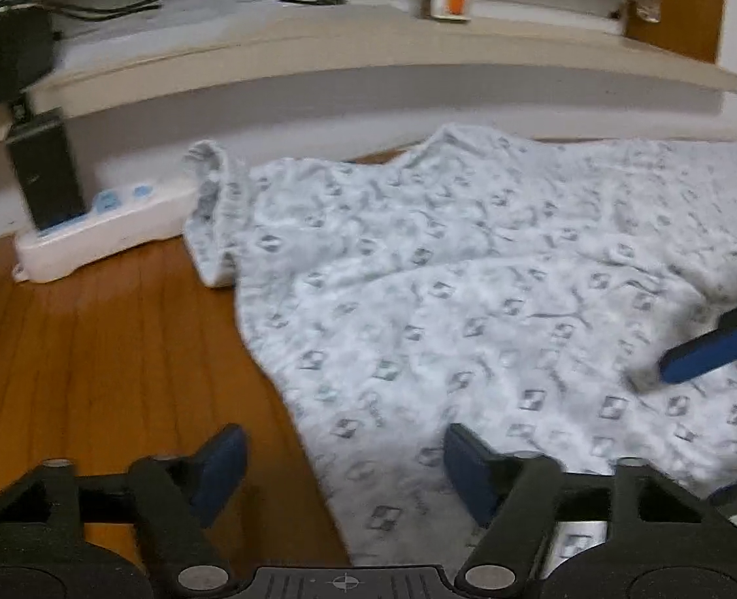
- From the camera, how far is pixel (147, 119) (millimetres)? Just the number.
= 314
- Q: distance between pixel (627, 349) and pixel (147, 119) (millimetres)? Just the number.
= 340
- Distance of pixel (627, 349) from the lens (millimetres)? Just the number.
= 212
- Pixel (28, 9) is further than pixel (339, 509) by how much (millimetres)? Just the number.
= 68
